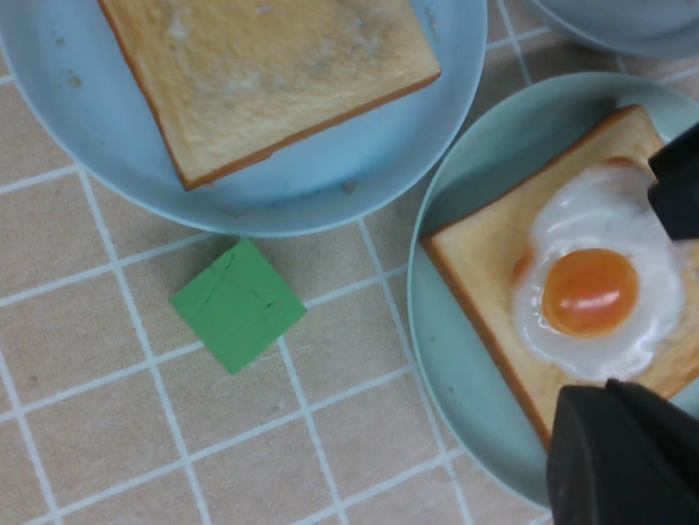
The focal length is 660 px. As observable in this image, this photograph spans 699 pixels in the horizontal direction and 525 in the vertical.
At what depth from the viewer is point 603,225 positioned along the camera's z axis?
256mm

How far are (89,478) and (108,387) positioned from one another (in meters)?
0.033

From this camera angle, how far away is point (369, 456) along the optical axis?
26.7 centimetres

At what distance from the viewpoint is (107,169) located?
238mm

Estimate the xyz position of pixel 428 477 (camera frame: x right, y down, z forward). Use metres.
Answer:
(0.033, 0.089, 0.272)

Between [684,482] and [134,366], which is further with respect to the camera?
[134,366]

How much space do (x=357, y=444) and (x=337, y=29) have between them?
165 mm

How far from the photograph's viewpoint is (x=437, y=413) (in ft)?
0.903

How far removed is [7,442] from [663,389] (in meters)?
0.260

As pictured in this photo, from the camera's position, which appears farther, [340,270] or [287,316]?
[340,270]

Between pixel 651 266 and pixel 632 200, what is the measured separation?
2.7cm

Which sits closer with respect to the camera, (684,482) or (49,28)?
(684,482)

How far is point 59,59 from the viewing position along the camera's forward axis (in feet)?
0.814

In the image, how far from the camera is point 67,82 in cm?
24.7

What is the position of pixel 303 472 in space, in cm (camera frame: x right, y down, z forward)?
(-1.8, 8.3, 26.1)

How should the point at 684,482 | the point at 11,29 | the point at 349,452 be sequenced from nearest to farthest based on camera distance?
the point at 684,482, the point at 11,29, the point at 349,452

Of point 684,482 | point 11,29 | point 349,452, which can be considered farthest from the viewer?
point 349,452

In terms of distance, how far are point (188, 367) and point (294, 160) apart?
93 mm

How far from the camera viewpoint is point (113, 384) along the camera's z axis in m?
0.247

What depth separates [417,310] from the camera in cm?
27.0

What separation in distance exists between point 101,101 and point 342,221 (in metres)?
0.102

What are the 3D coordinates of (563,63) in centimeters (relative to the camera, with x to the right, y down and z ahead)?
(9.8, -9.2, 30.5)

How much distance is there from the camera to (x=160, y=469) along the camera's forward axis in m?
0.248
